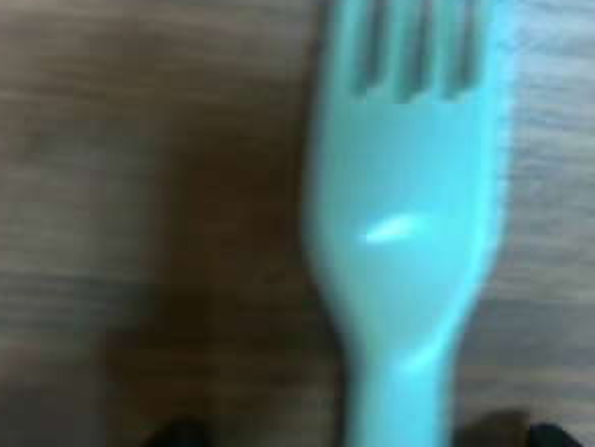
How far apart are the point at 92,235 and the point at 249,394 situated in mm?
32

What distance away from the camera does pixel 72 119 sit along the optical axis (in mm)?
94

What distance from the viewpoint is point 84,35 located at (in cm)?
9.3

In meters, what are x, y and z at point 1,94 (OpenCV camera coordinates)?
(-0.040, -0.018, 0.094)

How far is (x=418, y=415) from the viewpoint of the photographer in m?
0.09

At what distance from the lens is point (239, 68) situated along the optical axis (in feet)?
0.30

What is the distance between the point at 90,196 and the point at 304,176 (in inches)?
1.18

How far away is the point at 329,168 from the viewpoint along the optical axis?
0.294 ft

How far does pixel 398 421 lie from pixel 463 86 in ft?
0.15

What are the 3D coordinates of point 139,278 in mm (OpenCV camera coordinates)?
(-22, 8, 97)

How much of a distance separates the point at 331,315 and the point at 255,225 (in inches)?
0.66

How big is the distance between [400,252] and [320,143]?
0.02 metres

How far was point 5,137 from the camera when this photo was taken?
9.5 centimetres

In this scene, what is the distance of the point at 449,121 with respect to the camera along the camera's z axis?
8.7 centimetres

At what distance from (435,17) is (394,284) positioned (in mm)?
37

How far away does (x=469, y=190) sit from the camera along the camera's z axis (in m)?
0.09

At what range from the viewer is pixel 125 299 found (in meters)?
0.10

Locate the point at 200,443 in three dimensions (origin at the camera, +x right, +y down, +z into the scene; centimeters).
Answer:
(-1.3, 3.1, 9.5)
